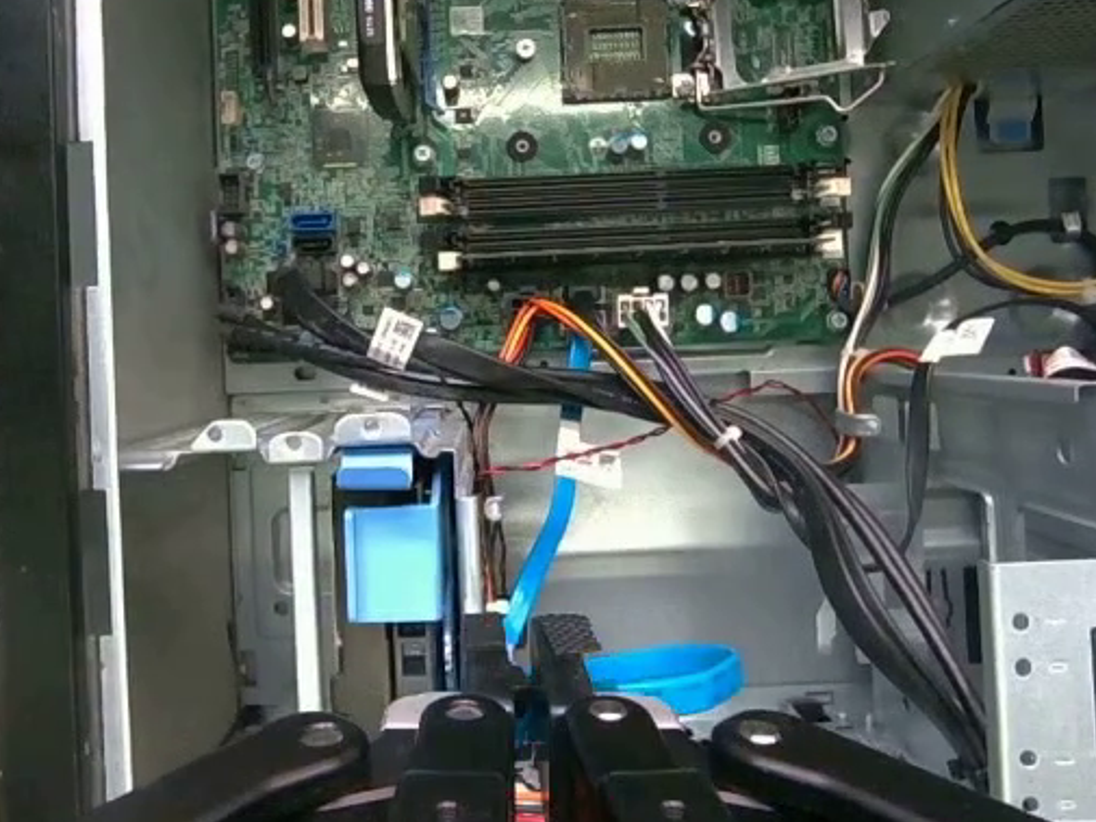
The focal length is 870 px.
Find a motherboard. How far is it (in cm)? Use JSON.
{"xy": [645, 11], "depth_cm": 33.6}
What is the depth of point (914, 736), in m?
0.305
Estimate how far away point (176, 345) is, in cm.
28.8
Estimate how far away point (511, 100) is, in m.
0.338
